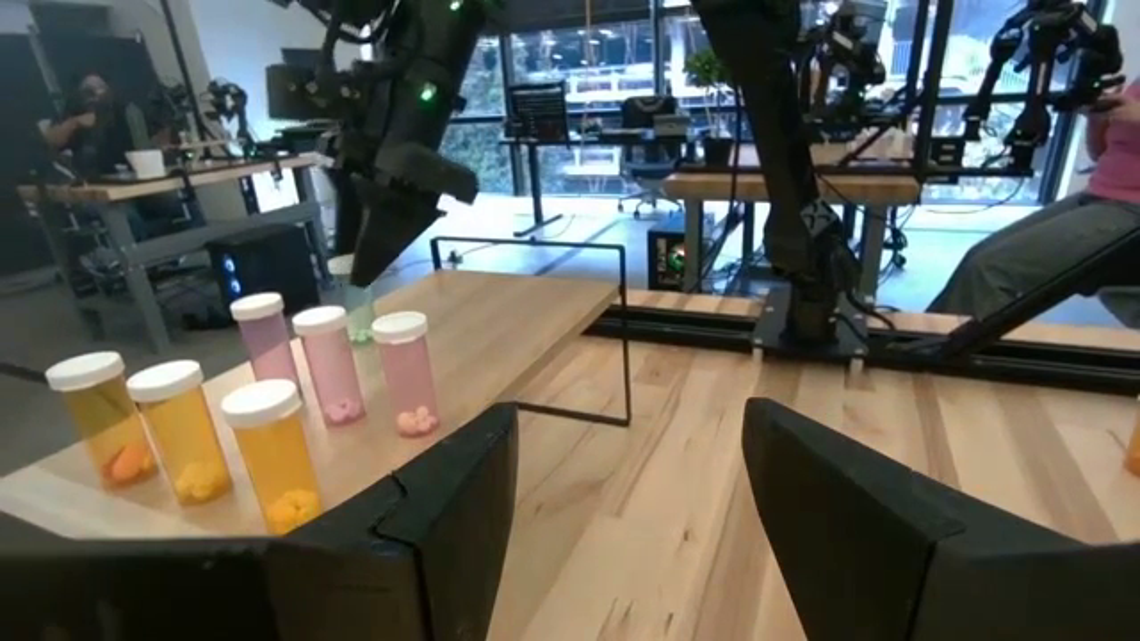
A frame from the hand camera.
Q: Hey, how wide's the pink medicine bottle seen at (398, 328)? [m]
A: That'd be about 0.023 m.
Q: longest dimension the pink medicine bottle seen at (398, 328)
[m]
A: 0.064 m.
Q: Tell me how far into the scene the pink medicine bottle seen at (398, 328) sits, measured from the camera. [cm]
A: Estimated at 28.1 cm.
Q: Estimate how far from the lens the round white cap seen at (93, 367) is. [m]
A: About 0.256 m from the camera.
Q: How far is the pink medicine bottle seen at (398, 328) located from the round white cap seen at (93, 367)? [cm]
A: About 13.4 cm, straight-line.
